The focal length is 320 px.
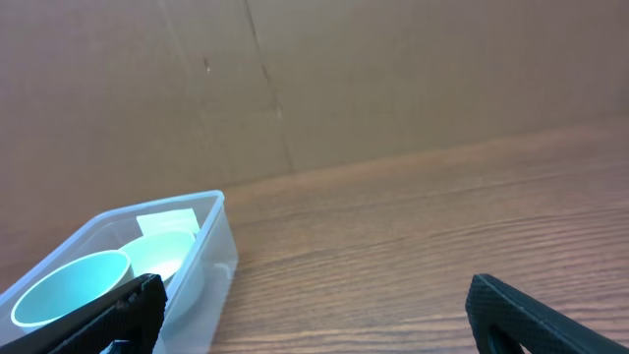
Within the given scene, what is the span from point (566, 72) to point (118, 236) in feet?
2.44

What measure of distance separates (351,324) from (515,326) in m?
0.25

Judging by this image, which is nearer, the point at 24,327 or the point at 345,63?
the point at 24,327

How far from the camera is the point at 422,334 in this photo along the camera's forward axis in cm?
27.6

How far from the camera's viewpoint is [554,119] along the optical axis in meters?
0.57

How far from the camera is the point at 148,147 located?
0.64 metres

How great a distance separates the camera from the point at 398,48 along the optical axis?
530 mm

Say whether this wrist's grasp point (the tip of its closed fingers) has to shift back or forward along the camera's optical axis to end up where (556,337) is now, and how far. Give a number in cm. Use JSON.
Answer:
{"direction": "back", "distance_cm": 3.4}

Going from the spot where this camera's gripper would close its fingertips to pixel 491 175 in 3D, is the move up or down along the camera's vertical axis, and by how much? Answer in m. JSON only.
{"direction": "up", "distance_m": 0.035}

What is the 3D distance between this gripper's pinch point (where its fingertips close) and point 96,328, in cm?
5.3

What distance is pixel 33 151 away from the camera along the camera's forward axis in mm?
653

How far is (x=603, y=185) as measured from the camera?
1.298ft

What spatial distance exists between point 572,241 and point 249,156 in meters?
0.51

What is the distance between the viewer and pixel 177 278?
263mm

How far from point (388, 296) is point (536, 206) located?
22.6cm

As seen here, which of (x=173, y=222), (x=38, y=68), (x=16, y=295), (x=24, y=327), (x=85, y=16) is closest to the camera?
(x=24, y=327)

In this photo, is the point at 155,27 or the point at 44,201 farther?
the point at 44,201

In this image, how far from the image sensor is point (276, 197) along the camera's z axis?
57.3 cm

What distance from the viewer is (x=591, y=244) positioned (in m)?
0.32

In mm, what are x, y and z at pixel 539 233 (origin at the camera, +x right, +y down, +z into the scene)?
(251, 64, 348)

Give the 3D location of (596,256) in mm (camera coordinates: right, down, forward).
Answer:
(275, 78, 306)

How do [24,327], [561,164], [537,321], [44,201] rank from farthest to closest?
[44,201], [561,164], [24,327], [537,321]

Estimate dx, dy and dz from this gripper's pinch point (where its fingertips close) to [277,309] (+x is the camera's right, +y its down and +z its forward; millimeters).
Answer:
(-36, 107, 244)

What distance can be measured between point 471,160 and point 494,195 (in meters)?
0.11

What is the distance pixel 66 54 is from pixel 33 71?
0.08 m

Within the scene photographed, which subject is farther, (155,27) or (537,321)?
(155,27)

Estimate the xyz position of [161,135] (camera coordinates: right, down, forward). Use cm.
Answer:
(-29.3, -7.9, 62.1)
